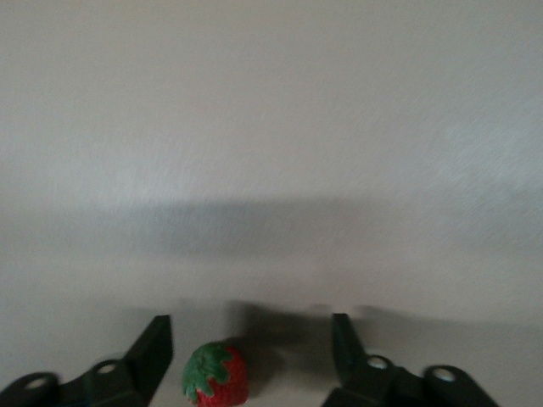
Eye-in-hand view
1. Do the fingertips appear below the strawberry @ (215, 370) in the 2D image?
no
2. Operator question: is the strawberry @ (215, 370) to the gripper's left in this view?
yes
